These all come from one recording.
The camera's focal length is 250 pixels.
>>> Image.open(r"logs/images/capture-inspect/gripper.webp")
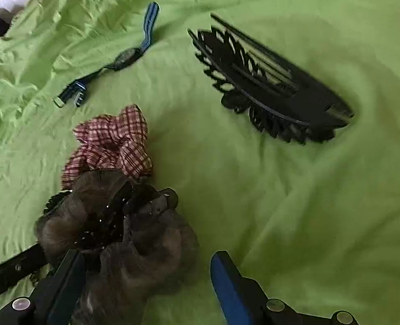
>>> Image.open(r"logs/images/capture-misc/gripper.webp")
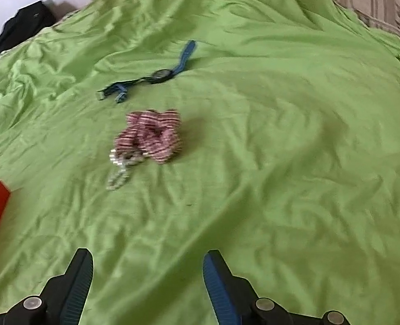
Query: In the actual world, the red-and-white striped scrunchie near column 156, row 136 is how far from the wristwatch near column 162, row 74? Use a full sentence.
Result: The red-and-white striped scrunchie near column 156, row 136 and the wristwatch near column 162, row 74 sit about 22.1 cm from each other.
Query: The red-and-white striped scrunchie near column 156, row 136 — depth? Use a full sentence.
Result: From the viewpoint of this photo, the red-and-white striped scrunchie near column 156, row 136 is 29.2 cm away.
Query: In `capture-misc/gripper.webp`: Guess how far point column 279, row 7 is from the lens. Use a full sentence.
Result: Along the camera's viewing axis, point column 279, row 7 is 41.0 cm out.
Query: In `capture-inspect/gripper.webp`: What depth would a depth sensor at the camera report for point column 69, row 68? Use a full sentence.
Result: Point column 69, row 68 sits 38.9 cm from the camera.
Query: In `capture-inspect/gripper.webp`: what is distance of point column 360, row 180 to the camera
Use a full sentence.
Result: The distance between the lens and point column 360, row 180 is 11.5 cm.
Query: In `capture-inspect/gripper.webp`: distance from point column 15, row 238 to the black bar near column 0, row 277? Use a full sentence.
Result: The Euclidean distance from point column 15, row 238 to the black bar near column 0, row 277 measures 13.6 cm.
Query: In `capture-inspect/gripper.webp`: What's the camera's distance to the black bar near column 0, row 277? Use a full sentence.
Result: The distance from the camera to the black bar near column 0, row 277 is 10.7 cm.
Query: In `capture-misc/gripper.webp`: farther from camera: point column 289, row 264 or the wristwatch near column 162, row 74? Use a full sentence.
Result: Ranking point column 289, row 264 and the wristwatch near column 162, row 74 by depth, the farther comes out as the wristwatch near column 162, row 74.
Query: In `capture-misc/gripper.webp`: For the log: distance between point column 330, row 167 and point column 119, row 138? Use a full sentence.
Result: distance from point column 330, row 167 to point column 119, row 138 is roughly 23.9 cm
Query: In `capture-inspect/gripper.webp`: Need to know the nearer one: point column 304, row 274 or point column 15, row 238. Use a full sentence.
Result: From the camera's viewpoint, the closer of point column 304, row 274 and point column 15, row 238 is point column 304, row 274.
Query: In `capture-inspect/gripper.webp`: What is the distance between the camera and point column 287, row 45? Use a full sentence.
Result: Measured from the camera, point column 287, row 45 is 19.6 cm away.
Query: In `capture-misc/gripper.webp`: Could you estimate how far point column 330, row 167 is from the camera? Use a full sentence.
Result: Relative to the camera, point column 330, row 167 sits at a depth of 22.5 cm.
